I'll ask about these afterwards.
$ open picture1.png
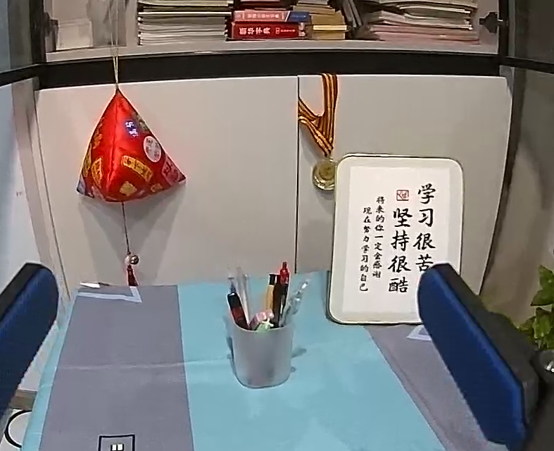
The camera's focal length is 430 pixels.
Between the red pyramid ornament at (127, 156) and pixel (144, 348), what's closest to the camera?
pixel (144, 348)
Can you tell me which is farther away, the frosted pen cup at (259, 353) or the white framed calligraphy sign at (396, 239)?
white framed calligraphy sign
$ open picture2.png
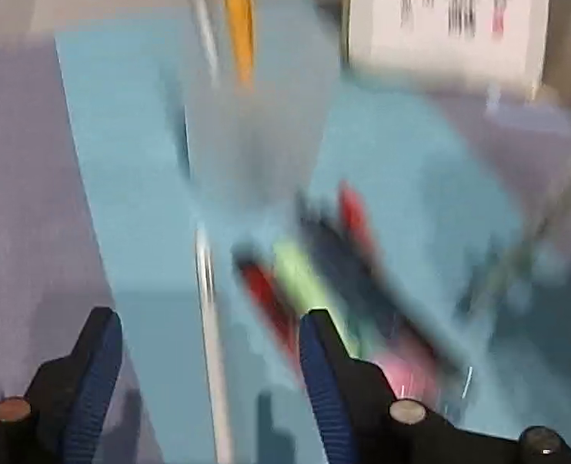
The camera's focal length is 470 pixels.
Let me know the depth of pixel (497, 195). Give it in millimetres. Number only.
296
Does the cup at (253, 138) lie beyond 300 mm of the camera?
No.
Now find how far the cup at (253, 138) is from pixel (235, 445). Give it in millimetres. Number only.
135
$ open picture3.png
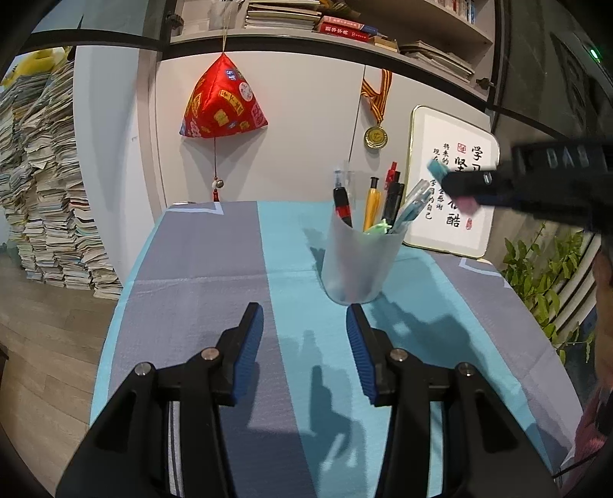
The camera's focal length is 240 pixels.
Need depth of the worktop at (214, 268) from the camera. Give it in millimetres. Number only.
267
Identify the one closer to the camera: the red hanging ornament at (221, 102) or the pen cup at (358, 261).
pen cup
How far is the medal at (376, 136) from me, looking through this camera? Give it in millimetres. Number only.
560
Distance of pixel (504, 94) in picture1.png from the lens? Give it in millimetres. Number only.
897
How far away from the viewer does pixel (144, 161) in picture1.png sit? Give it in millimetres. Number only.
702
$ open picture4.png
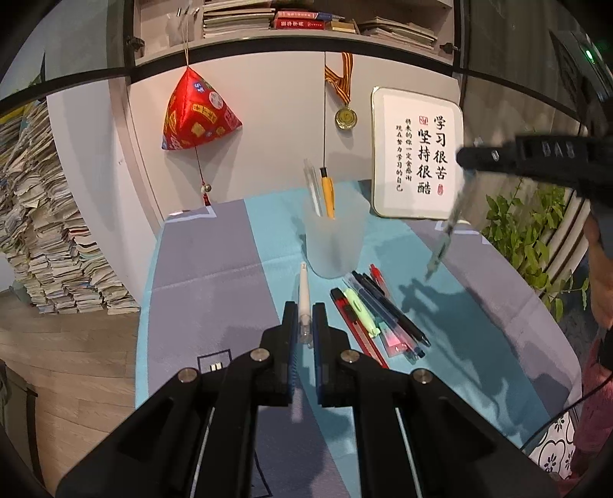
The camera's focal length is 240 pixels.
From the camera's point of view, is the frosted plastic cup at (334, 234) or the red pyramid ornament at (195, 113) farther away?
red pyramid ornament
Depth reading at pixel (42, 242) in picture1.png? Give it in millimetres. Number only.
810
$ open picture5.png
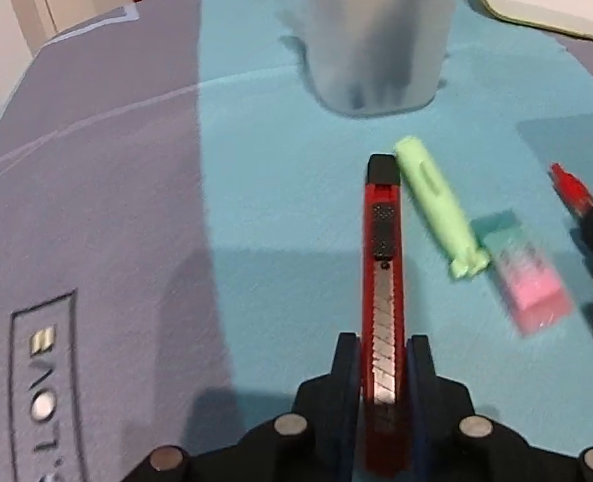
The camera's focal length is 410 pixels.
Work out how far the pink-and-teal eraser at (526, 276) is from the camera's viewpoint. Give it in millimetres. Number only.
123
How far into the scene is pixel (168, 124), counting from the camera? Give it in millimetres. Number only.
203
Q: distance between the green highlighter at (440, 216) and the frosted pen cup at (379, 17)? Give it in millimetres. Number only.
86
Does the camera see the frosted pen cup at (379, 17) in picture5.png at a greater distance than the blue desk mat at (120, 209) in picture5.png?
No.
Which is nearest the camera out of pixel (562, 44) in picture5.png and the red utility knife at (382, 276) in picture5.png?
red utility knife at (382, 276) in picture5.png
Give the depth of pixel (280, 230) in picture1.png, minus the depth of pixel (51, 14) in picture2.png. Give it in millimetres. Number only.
412
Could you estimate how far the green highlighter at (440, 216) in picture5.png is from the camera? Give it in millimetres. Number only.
142
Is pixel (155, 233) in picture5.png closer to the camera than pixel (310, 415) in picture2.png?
Yes.
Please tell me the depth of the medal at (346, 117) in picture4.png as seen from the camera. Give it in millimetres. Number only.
578
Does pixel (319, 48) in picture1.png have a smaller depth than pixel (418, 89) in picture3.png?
No.
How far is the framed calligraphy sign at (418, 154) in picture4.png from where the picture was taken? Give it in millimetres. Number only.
363
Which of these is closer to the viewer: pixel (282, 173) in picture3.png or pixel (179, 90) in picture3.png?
pixel (179, 90) in picture3.png
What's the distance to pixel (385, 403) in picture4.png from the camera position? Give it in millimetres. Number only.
53
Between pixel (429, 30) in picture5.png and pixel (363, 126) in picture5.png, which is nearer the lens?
pixel (429, 30) in picture5.png
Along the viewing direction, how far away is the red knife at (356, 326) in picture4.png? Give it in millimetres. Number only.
243
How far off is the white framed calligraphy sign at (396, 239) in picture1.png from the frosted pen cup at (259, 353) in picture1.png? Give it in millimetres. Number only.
259
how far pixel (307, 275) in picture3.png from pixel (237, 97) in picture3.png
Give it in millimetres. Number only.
362
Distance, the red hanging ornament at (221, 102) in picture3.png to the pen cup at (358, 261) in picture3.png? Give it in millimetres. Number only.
363
